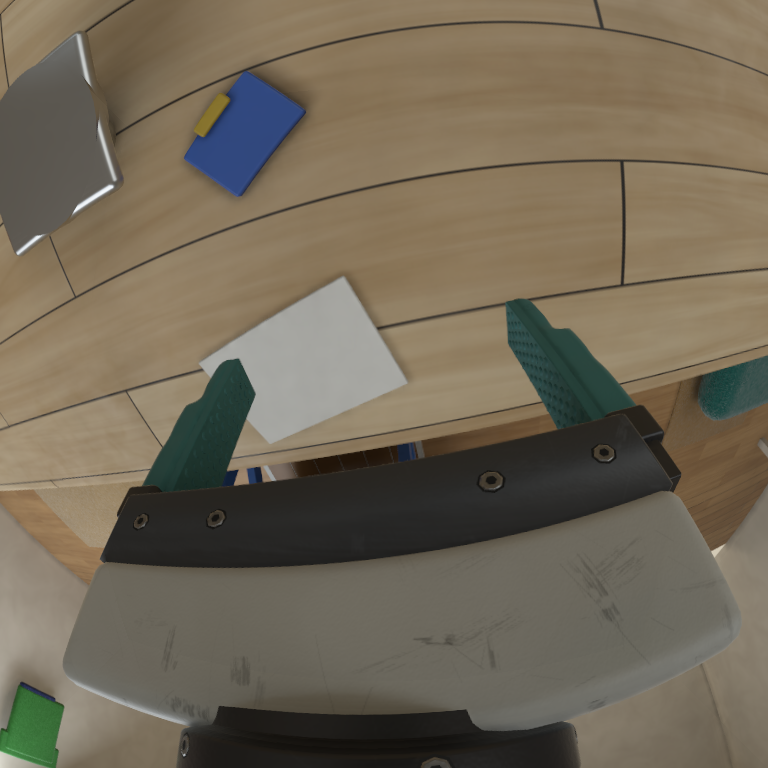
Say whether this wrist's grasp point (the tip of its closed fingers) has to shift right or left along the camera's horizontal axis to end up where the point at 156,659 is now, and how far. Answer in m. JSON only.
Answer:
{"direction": "left", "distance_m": 0.030}

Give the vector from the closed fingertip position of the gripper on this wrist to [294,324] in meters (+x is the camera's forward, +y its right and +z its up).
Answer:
(0.113, -0.060, 0.029)

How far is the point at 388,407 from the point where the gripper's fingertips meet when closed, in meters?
0.165

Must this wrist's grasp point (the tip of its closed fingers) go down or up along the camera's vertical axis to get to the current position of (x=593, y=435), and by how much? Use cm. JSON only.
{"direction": "down", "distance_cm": 2.3}

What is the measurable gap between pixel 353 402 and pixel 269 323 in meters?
0.093

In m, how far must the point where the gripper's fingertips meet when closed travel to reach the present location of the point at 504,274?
0.147

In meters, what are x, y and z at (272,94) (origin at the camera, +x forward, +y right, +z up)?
(0.171, -0.066, 0.171)

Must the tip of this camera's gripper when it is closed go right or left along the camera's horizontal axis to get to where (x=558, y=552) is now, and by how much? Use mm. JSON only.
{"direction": "right", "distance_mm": 29}

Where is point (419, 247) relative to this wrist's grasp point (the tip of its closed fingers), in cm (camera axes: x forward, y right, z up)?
(8.7, 2.8, 7.6)

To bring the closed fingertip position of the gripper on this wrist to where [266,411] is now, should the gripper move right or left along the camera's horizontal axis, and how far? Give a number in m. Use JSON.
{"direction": "left", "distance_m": 0.095}

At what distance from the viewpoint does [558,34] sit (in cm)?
15.0

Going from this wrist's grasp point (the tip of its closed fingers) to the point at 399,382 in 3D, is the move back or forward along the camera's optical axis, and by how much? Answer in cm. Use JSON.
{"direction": "forward", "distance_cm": 14.4}

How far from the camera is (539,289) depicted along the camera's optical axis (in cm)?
25.7

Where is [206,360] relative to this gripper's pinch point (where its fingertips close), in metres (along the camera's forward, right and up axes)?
(0.127, -0.137, 0.005)

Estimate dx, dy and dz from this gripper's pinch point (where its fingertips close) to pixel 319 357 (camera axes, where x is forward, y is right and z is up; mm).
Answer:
(129, -44, 6)

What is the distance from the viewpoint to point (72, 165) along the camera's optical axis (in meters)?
0.132

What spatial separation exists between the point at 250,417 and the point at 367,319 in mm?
136

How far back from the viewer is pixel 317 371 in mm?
288

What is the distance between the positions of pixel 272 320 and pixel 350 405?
0.309 feet

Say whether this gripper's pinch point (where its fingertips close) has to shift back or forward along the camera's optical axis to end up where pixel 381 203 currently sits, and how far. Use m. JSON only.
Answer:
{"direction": "forward", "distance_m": 0.070}
